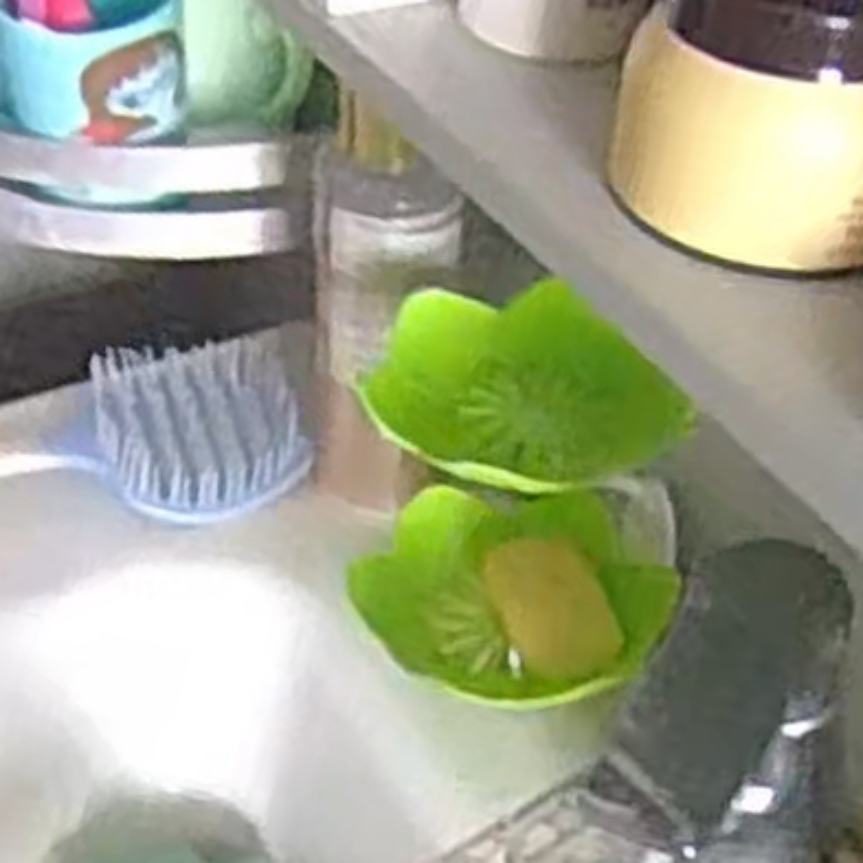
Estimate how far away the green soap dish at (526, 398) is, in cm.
55.8
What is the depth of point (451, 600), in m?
0.578
